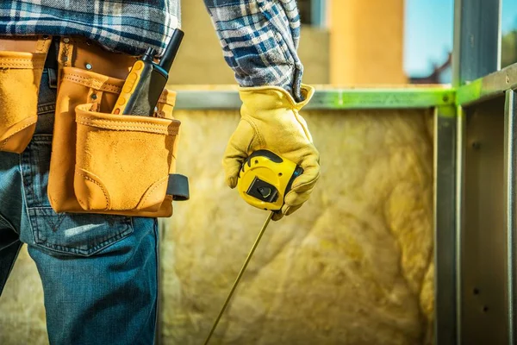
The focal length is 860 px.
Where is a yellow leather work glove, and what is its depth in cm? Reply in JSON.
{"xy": [277, 138], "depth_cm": 129.0}
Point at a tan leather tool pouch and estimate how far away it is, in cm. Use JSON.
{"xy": [110, 150], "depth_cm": 111.1}
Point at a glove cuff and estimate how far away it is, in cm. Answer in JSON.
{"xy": [273, 97], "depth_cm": 124.6}
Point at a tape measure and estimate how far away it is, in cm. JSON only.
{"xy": [266, 179], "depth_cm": 131.5}
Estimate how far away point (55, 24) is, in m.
1.09
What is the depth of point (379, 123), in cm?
188.3
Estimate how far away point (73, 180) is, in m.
1.11
